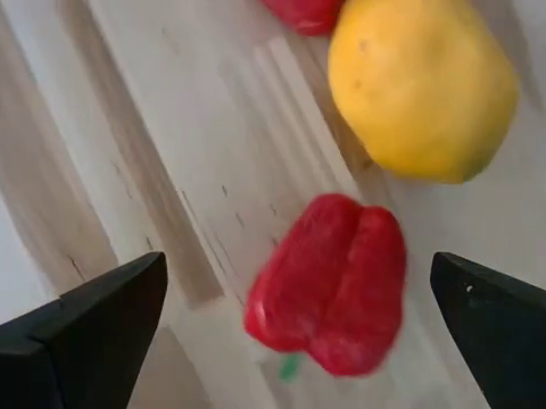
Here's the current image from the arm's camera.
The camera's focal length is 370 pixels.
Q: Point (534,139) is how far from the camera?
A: About 20.2 centimeters from the camera.
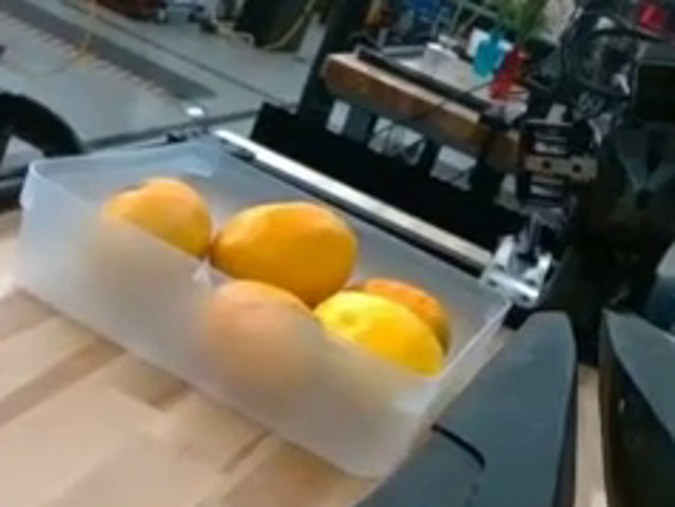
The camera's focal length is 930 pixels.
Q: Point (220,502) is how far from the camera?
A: About 43.2 centimeters from the camera.
